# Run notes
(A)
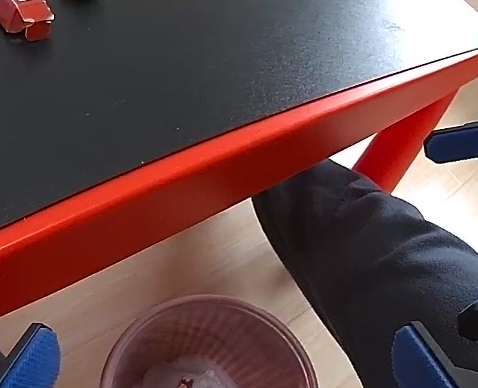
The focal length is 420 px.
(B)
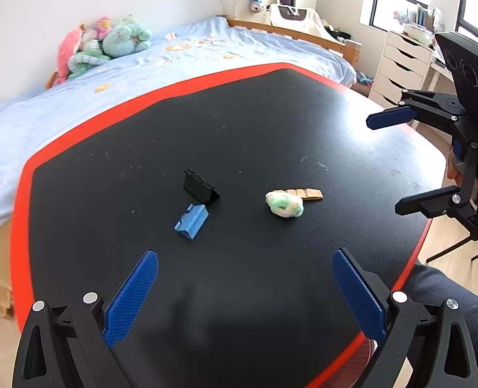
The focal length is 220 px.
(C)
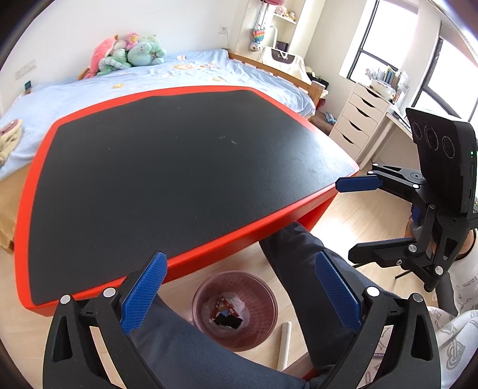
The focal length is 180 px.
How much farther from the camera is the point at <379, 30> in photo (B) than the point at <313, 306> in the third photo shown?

972 millimetres

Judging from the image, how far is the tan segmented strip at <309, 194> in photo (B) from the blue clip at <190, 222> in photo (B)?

Around 125 millimetres

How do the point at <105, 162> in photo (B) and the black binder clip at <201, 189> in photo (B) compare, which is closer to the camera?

The black binder clip at <201, 189> in photo (B)

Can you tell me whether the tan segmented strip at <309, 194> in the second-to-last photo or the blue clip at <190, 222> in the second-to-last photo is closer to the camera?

The blue clip

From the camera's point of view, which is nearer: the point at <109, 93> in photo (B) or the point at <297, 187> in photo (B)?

The point at <297, 187> in photo (B)

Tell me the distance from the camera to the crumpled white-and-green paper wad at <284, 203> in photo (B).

Around 201 millimetres

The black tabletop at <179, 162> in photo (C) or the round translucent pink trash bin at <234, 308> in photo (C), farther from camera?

The round translucent pink trash bin

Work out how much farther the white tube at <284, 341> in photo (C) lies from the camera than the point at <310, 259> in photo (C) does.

Around 143 millimetres

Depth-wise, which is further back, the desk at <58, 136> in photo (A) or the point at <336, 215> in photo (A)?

The point at <336, 215> in photo (A)

